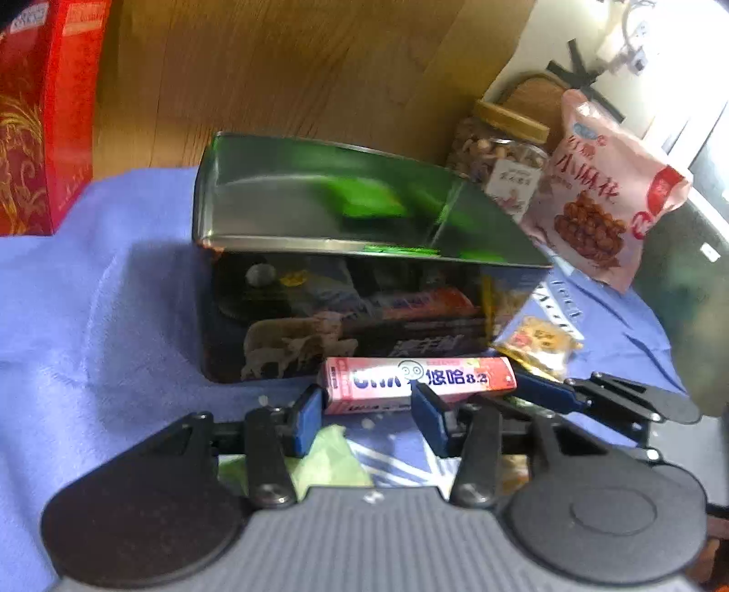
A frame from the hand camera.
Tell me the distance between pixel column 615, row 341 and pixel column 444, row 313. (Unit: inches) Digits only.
11.4
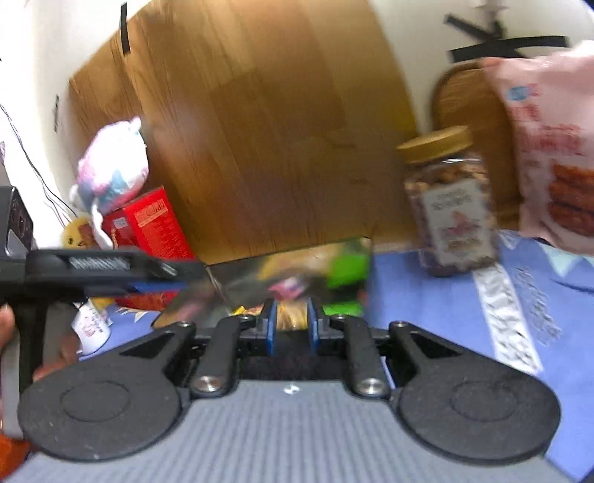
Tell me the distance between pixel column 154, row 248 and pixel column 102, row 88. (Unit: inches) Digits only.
14.1
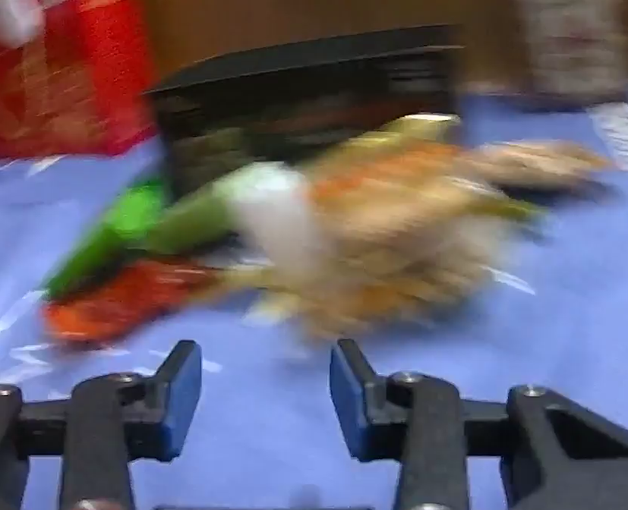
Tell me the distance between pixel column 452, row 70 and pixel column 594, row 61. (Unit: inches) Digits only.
7.1
